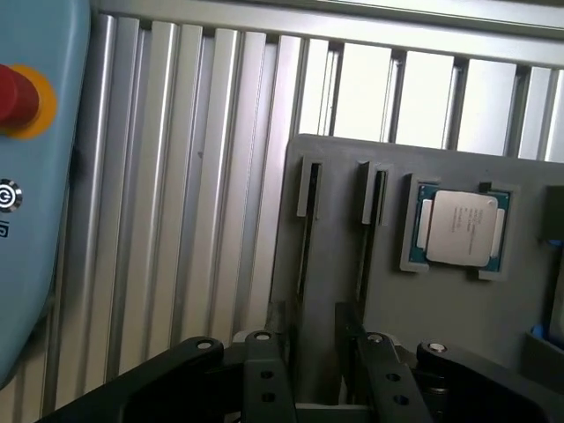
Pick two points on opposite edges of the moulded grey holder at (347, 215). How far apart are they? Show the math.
Real size ≈ 17.1 cm
Opposite edges: (275, 265), (545, 295)
Apparent size = √((545 - 275)² + (295 - 265)²) = 272 px
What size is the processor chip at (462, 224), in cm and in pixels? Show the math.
Real size ≈ 4.2 cm
Opposite edges: (456, 264), (468, 193)
Apparent size = √((468 - 456)² + (264 - 193)²) = 72 px
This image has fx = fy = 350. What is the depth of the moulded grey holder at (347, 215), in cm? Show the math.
Distance = focal length × real size / apparent size = 350 × 17.1 / 272 = 22.0 cm
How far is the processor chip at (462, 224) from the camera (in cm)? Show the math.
Distance = focal length × real size / apparent size = 350 × 4.2 / 72 = 20.4 cm
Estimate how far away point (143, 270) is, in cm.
22.6
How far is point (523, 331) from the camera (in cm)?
21.7
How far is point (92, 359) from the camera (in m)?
0.227
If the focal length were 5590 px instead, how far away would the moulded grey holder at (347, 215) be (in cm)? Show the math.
Distance = focal length × real size / apparent size = 5590 × 17.1 / 272 = 351.4 cm
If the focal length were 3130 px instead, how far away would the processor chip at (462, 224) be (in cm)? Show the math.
Distance = focal length × real size / apparent size = 3130 × 4.2 / 72 = 182.6 cm
